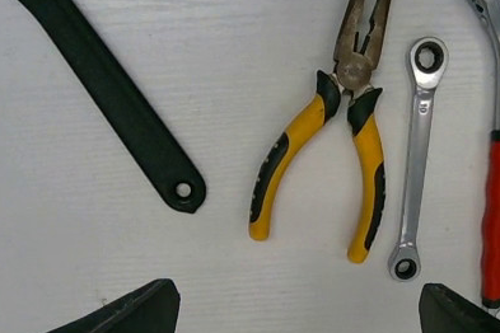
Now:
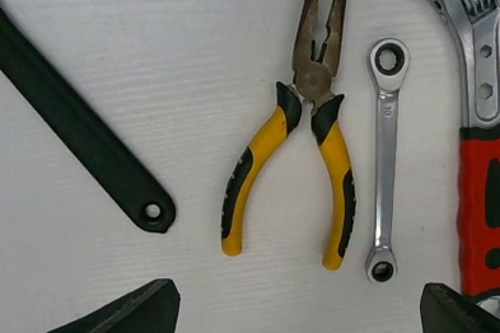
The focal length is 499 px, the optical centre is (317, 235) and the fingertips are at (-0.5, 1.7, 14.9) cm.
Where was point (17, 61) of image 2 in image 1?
[67, 30]
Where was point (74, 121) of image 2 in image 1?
[116, 93]
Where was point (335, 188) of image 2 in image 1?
[366, 181]
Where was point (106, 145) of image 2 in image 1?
[144, 120]
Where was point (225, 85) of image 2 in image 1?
[267, 71]
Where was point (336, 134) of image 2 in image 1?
[371, 126]
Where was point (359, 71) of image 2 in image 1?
[398, 67]
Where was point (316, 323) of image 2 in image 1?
[335, 317]
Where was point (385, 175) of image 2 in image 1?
[415, 172]
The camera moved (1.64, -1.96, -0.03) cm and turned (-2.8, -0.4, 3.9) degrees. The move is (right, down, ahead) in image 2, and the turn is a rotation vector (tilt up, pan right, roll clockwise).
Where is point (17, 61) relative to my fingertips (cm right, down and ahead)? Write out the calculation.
In image 1: (67, 30)
Lens distortion: small
Corrected for the turn = (67, 30) rotated by (2.8, 0.4, -3.9) degrees = (52, 20)
Shift in y = 20 - 61 = -41 px
Pixels from centre = 20 - 235 = -215 px
Depth = (focal length · move down - pixels from centre · move ahead) / shift = (499 · (-1.96) - (-215) · (-0.03)) / (-41) = (-978.04 - 6.45) / (-41) = -984.49 / (-41) = 24.0 cm
Right of the camera ≈ -14.6 cm
Down from the camera ≈ -8.5 cm
From the fingertips = (right, down, depth) - fingertips = (-14.6, -8.5, 24.0) - (-0.5, 1.7, 14.9) = (-14.1, -10.2, 9.1) cm
Between the fingers? no
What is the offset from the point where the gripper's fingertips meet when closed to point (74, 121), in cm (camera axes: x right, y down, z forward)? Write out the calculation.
In image 1: (116, 93)
Lens distortion: small
Corrected for the turn = (116, 93) rotated by (2.8, 0.4, -3.9) degrees = (107, 81)
Shift in y = 81 - 121 = -40 px
Pixels from centre = 81 - 235 = -154 px
Depth = (focal length · move down - pixels from centre · move ahead) / shift = (499 · (-1.96) - (-154) · (-0.03)) / (-40) = (-978.04 - 4.62) / (-40) = -982.66 / (-40) = 24.6 cm
Right of the camera = (x - centre x) · depth / focal length = (74 - 317) · 24.6 / 499 = -12.0 cm
Down from the camera = (y - centre y) · depth / focal length = (121 - 235) · 24.6 / 499 = -5.6 cm
From the fingertips = (right, down, depth) - fingertips = (-12.0, -5.6, 24.6) - (-0.5, 1.7, 14.9) = (-11.5, -7.3, 9.7) cm
Between the fingers? no
